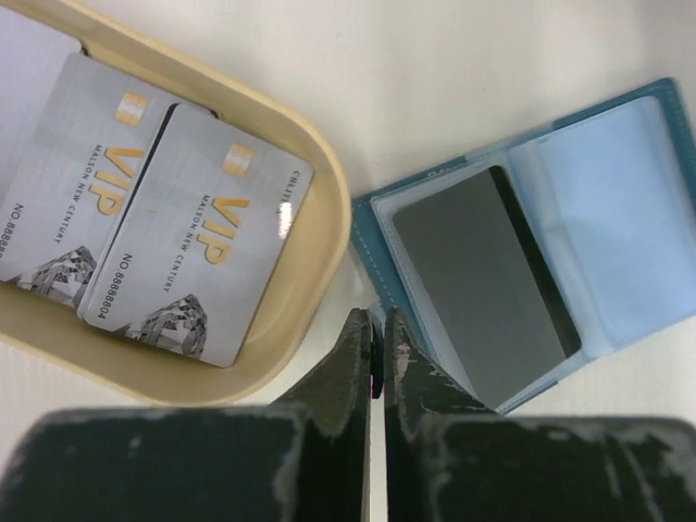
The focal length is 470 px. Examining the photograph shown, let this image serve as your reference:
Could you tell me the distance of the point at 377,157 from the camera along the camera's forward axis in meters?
0.194

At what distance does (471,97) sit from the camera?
0.196m

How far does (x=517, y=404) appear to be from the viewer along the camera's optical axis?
189 mm

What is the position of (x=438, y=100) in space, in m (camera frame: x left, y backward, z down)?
(-0.038, -0.195, -0.067)

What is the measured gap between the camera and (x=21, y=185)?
0.177 m

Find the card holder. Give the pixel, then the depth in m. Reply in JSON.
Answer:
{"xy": [625, 218], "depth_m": 0.192}

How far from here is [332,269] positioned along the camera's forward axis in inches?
6.32

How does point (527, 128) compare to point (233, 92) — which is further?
point (527, 128)

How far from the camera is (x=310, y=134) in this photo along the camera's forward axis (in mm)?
157

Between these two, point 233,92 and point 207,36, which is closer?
point 233,92

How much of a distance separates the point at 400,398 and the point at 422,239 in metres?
0.112

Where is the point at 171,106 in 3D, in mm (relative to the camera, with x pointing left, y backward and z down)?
(64, -175, -56)

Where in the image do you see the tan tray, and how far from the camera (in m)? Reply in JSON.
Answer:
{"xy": [314, 256], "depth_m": 0.185}

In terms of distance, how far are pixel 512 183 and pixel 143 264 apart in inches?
5.76

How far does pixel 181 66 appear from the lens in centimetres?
16.0

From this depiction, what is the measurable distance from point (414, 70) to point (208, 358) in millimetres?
142

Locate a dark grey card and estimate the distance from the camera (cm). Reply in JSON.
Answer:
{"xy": [476, 287], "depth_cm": 18.5}

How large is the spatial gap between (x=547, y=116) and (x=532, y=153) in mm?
22

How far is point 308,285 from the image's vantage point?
18.1 cm

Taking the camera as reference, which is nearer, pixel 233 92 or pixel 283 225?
pixel 233 92
